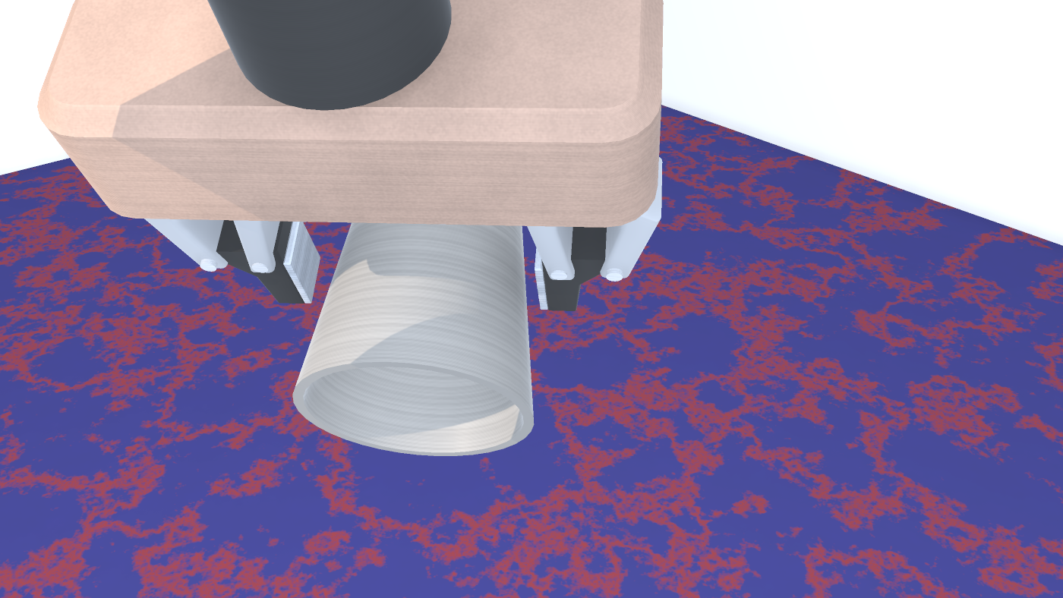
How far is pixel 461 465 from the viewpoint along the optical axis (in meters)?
2.010

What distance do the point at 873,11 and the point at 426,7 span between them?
10.106ft

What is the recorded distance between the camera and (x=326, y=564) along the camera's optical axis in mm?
1780

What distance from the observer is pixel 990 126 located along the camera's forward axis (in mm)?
2871

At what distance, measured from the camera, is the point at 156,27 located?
0.231 metres

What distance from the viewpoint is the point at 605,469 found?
6.573 ft

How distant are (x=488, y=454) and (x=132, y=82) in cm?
184.8

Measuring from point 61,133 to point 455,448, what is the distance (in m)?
0.155

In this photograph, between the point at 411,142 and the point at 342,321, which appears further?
the point at 342,321

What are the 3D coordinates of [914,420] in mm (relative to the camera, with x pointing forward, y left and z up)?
(2147, -775, -245)

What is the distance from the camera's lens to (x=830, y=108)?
3.235m

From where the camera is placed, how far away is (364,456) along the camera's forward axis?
6.663 feet

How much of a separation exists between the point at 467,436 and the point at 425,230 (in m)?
0.070

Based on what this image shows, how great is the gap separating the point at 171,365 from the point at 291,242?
2121 mm

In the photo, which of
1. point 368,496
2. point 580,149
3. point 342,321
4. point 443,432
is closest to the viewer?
point 580,149

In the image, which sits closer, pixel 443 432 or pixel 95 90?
pixel 95 90

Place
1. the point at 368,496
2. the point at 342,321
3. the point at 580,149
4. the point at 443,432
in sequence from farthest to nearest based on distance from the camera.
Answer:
the point at 368,496 → the point at 443,432 → the point at 342,321 → the point at 580,149

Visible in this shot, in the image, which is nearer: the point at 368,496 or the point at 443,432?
the point at 443,432

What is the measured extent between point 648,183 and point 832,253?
265.7 centimetres

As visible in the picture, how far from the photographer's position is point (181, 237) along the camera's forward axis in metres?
0.287

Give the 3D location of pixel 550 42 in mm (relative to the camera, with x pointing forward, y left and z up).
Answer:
(221, -4, 53)

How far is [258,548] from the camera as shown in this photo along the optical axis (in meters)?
1.813

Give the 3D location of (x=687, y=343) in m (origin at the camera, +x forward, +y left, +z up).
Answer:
(2.391, -0.352, -0.100)
